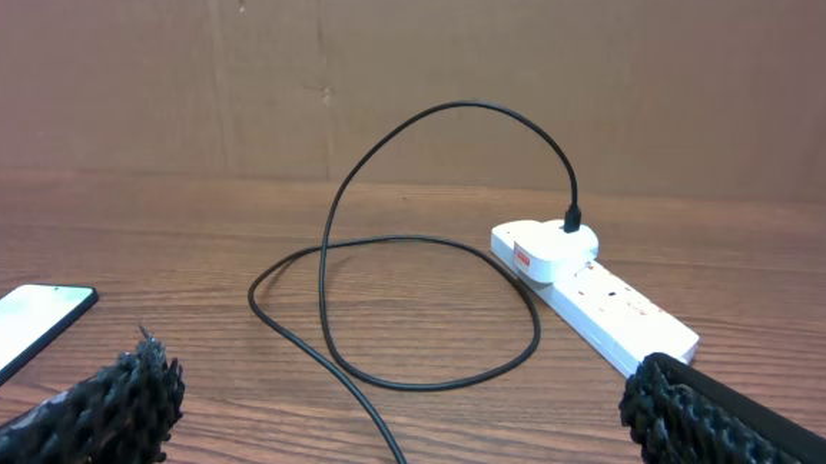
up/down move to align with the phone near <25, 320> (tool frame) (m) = 0.165 down
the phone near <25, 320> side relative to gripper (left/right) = left
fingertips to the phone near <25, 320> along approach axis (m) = 0.221
